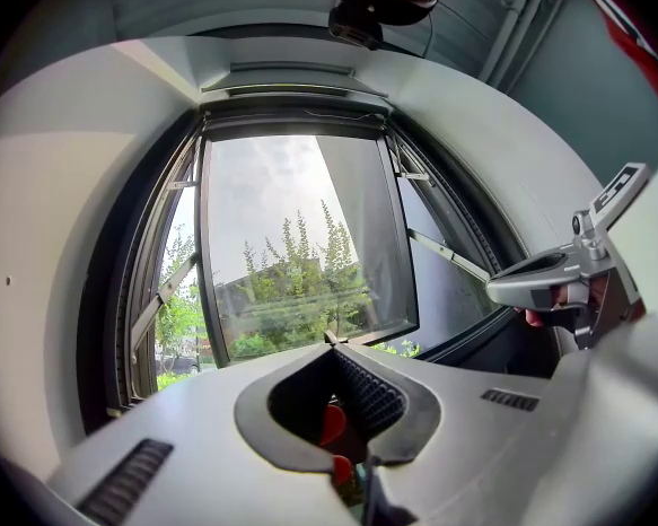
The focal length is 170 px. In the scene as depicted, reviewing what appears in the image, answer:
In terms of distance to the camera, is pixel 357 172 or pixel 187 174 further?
pixel 357 172

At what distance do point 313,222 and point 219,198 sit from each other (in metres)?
0.31

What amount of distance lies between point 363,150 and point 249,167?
0.43 metres

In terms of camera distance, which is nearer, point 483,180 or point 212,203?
point 483,180

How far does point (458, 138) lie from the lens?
341mm

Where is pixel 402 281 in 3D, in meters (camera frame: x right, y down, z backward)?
(0.270, 0.070, -0.595)

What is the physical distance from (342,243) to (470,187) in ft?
1.33

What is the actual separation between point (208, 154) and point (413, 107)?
0.74 meters

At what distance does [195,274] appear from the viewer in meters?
0.41

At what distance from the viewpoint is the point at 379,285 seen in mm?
592

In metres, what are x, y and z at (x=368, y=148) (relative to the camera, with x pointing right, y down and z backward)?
(0.156, -0.464, -0.600)

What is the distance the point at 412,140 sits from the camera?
446mm

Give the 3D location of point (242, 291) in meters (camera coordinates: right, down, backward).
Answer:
(-0.258, 0.086, -0.478)

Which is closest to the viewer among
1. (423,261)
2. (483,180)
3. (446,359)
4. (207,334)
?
(446,359)

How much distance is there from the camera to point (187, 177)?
1.240 ft

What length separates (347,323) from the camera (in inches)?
21.94

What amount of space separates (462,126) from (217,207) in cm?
75.6

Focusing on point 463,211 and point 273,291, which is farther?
point 273,291

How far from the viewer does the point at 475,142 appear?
0.30 metres

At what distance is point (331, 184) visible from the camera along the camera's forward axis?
0.56m

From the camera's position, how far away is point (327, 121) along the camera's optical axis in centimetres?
50.7

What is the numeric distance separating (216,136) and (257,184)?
0.25m

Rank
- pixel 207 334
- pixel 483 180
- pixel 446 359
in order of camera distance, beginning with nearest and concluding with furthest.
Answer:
pixel 446 359 < pixel 483 180 < pixel 207 334
